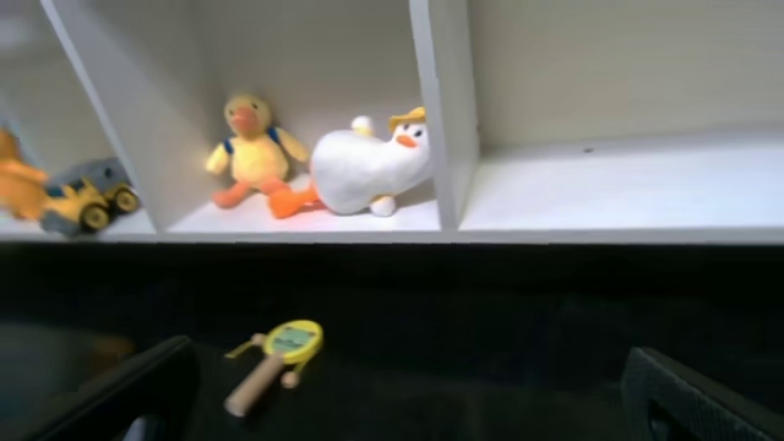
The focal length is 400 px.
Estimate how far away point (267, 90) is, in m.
0.491
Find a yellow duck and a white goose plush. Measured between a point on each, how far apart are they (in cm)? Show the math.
Yellow duck: pixel (249, 151), depth ~ 46.0 cm
White goose plush: pixel (365, 169), depth ~ 34.5 cm
Difference in the image plane ~ 14.5 cm
Depth difference = 46.0 - 34.5 = 11.5 cm
Total distance = sqrt(difference in the image plane**2 + depth difference**2) = sqrt(14.5**2 + 11.5**2) = 18.5 cm
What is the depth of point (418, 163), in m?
0.338
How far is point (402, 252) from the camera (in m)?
0.469
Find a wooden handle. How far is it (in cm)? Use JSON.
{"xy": [251, 387], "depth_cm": 30.6}
